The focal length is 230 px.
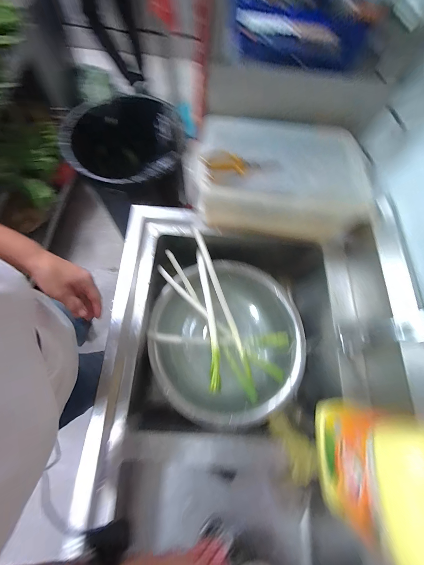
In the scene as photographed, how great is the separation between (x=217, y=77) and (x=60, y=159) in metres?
0.91

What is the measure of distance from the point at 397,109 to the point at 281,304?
1.960 ft

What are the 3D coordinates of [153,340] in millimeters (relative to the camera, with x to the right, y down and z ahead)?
(-177, 169, 689)

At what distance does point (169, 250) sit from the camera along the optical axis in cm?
72.6

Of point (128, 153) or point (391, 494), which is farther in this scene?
point (128, 153)

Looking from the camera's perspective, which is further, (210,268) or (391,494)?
(210,268)

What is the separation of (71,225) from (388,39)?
1600 mm

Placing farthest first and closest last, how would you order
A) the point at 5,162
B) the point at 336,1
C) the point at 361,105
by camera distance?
the point at 5,162 > the point at 361,105 > the point at 336,1

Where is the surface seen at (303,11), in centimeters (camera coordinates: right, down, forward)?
(23.2, -69.3, 57.7)

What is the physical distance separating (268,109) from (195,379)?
894mm

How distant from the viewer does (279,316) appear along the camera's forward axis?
787 mm

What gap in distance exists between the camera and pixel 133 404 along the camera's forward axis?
2.475ft

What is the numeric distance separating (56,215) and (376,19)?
1.42 m

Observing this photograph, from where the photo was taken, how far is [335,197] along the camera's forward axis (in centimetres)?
61.4

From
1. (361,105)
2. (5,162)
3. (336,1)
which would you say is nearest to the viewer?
(336,1)

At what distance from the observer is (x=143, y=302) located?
663 mm

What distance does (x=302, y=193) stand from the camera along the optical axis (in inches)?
23.27

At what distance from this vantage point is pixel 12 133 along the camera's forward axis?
1.02m

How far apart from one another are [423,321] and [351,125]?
23.57 inches

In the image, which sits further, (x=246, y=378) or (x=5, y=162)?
(x=5, y=162)

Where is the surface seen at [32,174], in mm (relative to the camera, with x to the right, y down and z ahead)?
(-923, -554, 1102)

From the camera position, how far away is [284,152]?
64.2cm

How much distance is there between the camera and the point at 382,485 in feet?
1.30
